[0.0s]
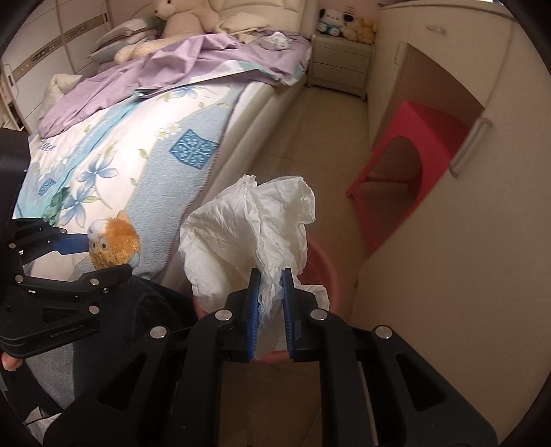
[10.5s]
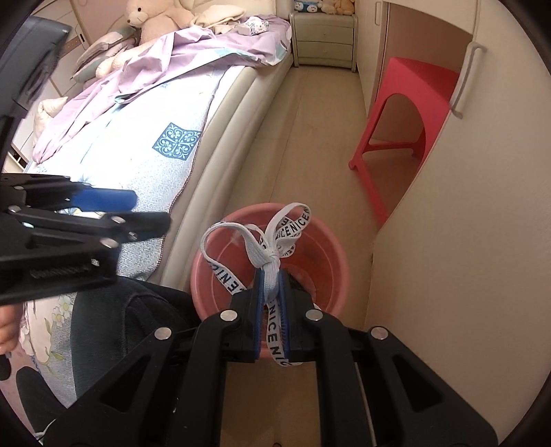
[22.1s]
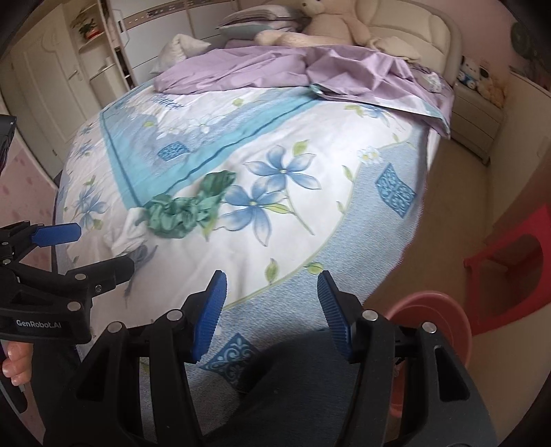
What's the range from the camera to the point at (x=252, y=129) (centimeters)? 46.7
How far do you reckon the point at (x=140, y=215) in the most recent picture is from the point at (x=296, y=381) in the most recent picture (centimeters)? 31.0
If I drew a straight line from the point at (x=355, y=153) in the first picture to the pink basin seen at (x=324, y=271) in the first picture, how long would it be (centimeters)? 76.8
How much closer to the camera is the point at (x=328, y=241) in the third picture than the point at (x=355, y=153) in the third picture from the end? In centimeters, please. 62.7
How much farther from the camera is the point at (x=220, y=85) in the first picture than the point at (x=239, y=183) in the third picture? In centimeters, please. 22.8
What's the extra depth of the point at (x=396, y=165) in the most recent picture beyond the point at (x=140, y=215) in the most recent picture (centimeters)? 11.9
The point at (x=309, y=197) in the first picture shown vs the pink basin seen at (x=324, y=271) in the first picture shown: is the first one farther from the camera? no
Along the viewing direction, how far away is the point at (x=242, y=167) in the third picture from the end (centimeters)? 64.7
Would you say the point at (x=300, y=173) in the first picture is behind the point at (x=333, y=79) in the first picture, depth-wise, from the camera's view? no
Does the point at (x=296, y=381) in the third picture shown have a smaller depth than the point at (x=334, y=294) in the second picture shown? yes
